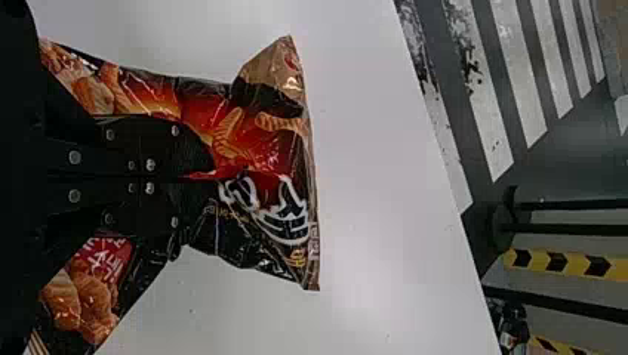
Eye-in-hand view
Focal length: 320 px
Seen from the camera, which is farther off, the spot at pixel (547, 290) or the spot at pixel (400, 262)? Answer: The spot at pixel (547, 290), I'd say.
So how far away from us is the spot at pixel (430, 201) in this picture? Answer: Depth: 44.4 cm.
Give me the depth of the spot at pixel (385, 320). Answer: 37.1 cm, roughly.
is the spot at pixel (222, 58) further away than 50 cm from cam Answer: No.
